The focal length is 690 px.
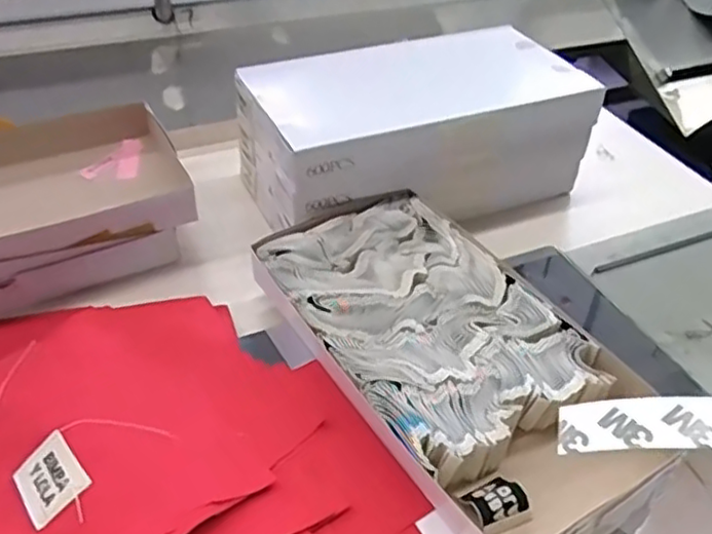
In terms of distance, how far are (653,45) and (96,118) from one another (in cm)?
109.0

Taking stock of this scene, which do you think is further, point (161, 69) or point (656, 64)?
point (656, 64)

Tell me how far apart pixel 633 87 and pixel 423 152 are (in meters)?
0.857

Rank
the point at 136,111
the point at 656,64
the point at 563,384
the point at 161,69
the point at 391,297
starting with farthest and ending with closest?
the point at 656,64
the point at 161,69
the point at 136,111
the point at 391,297
the point at 563,384

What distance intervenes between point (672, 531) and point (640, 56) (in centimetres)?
126.4

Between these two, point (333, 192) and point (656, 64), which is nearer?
point (333, 192)

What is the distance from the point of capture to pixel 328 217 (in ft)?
1.909

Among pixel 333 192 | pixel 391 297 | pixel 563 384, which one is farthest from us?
pixel 333 192

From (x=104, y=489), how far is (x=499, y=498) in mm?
225

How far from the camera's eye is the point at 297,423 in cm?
45.5

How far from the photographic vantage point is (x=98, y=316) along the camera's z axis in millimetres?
520

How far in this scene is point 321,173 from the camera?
1.845 ft

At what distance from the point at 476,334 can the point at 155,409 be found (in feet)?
0.727

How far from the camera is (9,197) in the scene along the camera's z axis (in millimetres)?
612

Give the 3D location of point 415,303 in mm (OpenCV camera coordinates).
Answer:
(44, 27, 509)

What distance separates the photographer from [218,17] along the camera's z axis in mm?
1116

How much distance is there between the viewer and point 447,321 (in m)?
0.495

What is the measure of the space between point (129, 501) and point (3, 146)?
0.407 metres

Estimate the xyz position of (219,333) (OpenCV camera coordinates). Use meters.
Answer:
(-0.105, 0.051, 0.529)

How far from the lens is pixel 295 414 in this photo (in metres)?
0.460

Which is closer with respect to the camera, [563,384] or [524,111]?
[563,384]

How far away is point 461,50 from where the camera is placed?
2.368 feet

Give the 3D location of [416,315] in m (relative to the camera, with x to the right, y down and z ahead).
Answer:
(0.044, 0.035, 0.499)
